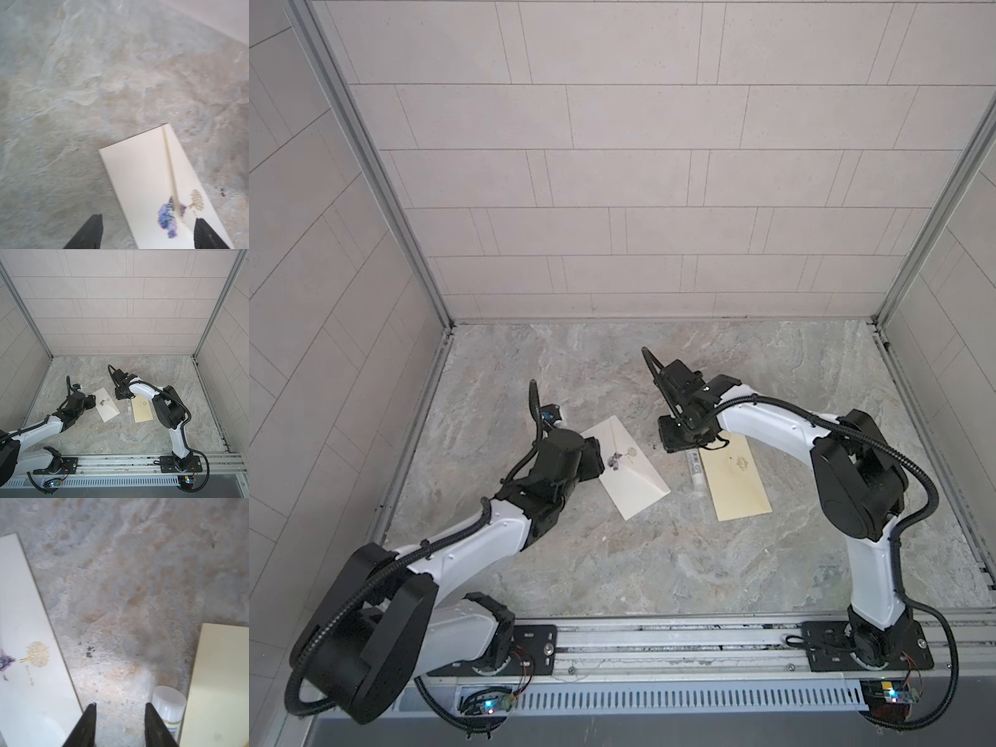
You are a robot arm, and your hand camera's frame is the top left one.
gripper lateral delta to the purple seal at (x=166, y=216) (inches) = 0.9 to the right
the purple seal at (x=166, y=216) along-axis offset from the gripper tips (inches) = 2.5
